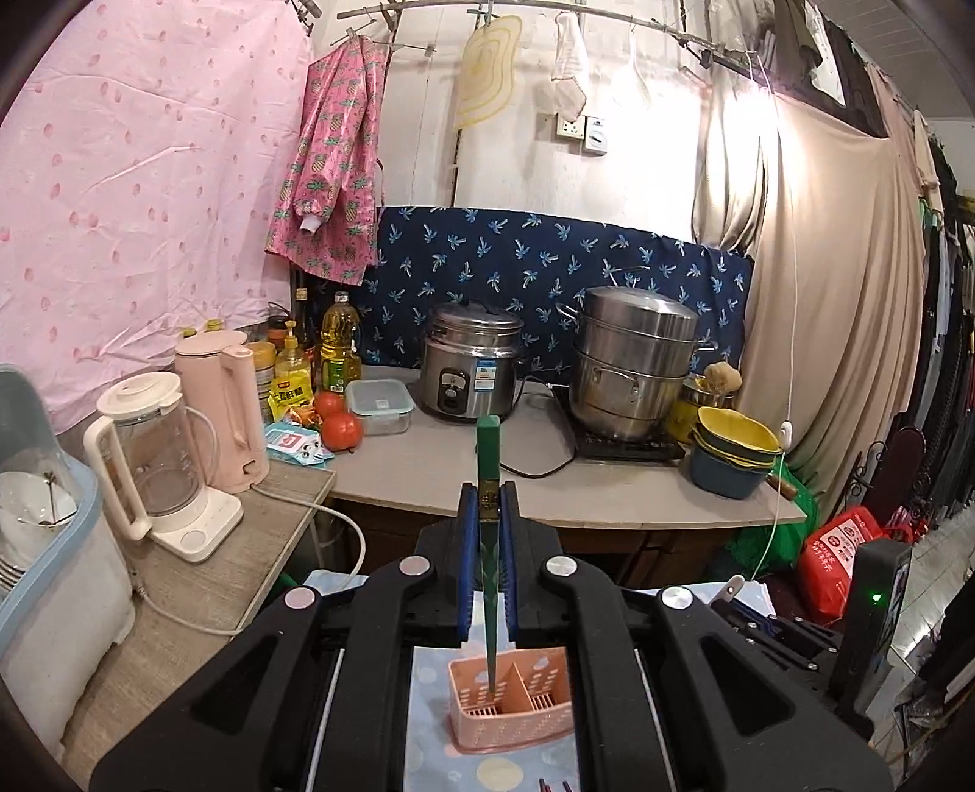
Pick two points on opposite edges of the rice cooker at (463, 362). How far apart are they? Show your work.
True size: about 21.6 cm
Edges: (423, 356), (514, 370)
Size in pixels = sqrt((514 - 423)^2 + (370 - 356)^2) = 92 px
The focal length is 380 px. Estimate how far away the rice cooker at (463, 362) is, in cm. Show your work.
Distance = focal length * true size / size in pixels = 380 * 21.6 / 92 = 89.2 cm
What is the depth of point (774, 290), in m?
0.824
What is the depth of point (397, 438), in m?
0.803
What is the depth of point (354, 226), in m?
0.884
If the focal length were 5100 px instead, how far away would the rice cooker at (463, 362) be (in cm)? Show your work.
Distance = focal length * true size / size in pixels = 5100 * 21.6 / 92 = 1197.4 cm
